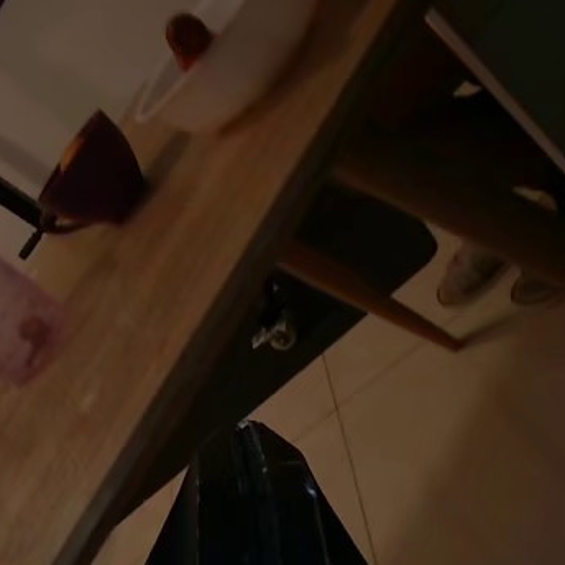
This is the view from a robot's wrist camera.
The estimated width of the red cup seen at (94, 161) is 7 cm.
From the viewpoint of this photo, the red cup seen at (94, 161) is 47 cm away.
